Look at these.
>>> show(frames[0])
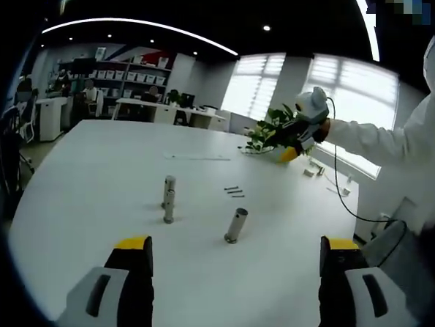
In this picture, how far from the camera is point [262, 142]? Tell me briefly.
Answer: 2.9 ft, roughly.
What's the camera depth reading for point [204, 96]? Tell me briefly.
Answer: 16.5 ft or so.
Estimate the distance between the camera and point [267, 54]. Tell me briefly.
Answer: 9.6 ft, roughly.
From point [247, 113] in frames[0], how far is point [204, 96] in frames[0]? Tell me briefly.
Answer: Close to 7.4 ft.
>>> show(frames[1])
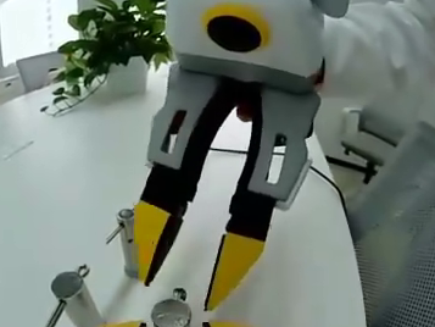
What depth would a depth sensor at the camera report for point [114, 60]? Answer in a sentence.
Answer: That's 2.2 ft.
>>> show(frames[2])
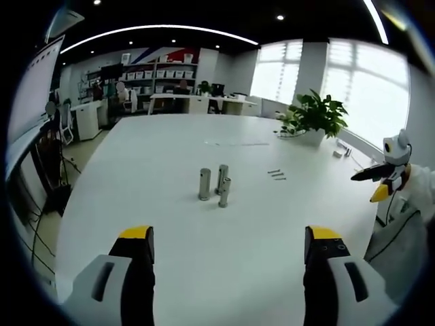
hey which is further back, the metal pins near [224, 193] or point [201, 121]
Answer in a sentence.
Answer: It's point [201, 121].
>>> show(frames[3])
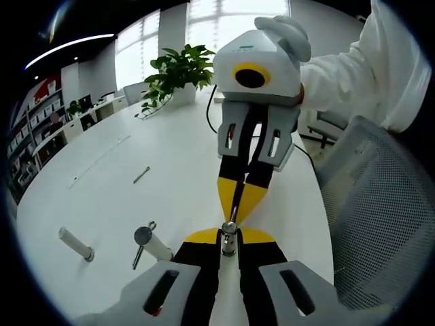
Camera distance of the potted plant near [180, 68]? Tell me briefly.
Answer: Somewhere near 1.9 ft.
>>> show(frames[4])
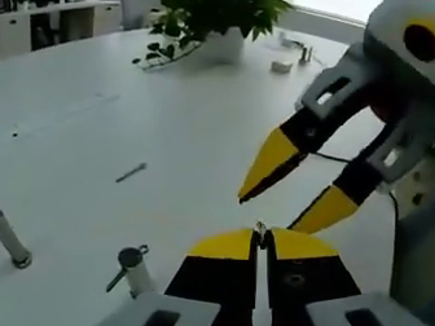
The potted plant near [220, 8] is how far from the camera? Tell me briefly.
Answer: Around 2.3 ft.
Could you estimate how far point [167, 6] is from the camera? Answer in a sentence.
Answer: It's 2.4 ft away.
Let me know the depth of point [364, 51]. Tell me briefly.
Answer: Somewhere near 0.5 ft.
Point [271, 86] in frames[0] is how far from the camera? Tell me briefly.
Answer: Somewhere near 9.6 ft.
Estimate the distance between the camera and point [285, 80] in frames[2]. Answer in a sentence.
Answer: Its depth is about 9.0 ft.
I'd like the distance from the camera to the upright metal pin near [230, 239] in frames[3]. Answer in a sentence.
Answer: It's about 0.4 ft away.
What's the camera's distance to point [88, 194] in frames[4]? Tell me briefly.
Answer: 1.1 ft.
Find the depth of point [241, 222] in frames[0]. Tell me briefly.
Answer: Depth: 0.7 ft.
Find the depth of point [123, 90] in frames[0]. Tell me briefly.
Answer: Depth: 12.6 ft.
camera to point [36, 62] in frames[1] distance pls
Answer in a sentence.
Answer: It's roughly 4.1 ft from the lens.
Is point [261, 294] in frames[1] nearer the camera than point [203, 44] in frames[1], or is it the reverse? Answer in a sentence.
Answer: Pretty sure it's point [203, 44] in frames[1].
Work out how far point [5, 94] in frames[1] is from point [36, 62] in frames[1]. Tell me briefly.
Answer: Looks like 5.0 ft.
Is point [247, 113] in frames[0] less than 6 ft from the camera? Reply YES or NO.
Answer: NO
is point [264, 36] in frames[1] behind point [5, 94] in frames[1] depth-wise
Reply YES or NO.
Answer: NO
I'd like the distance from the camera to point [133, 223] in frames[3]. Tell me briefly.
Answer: 0.6 ft from the camera.
